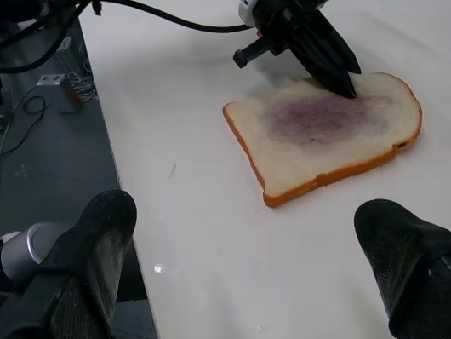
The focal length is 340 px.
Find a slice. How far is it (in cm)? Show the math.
Pixel: (305, 136)
Endpoints: (248, 156), (411, 92)
Apparent size = √((411 − 248)² + (156 − 92)²) = 175 px
True size ≈ 13.6 cm
Distance from the camera = focal length × true size / apparent size = 340 × 13.6 / 175 = 26.4 cm
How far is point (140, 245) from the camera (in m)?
0.238
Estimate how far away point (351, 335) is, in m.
0.182
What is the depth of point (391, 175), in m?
0.237
